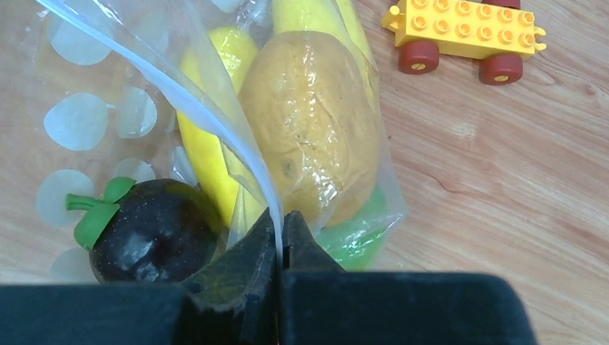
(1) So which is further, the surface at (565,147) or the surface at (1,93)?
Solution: the surface at (565,147)
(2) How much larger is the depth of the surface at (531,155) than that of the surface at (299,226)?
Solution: ~16.8 cm
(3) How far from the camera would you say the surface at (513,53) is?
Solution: ~26.8 cm
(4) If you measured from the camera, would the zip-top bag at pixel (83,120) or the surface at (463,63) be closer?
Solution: the zip-top bag at pixel (83,120)
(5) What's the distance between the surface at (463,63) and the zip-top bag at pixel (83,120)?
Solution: ~26.5 cm
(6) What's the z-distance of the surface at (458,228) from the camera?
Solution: ~27.1 cm
